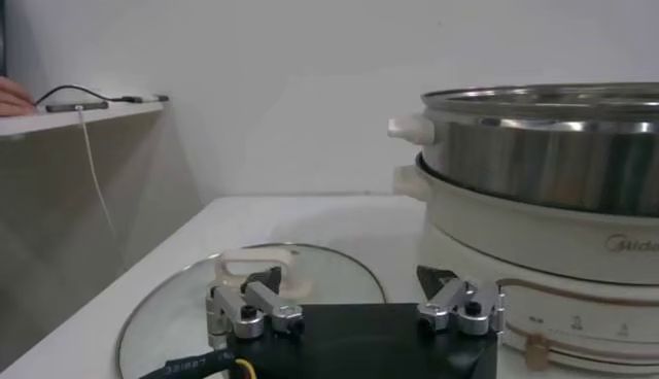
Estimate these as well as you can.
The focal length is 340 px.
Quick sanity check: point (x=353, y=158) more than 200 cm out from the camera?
Nope.
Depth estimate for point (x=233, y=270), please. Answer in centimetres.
38.6 cm from the camera.
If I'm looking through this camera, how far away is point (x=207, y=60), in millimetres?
664 mm or so.
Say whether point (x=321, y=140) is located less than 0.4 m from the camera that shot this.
Nope.
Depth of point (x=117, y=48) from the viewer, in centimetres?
It's about 67.6 cm away.
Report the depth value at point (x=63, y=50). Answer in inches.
The depth is 27.1 in.
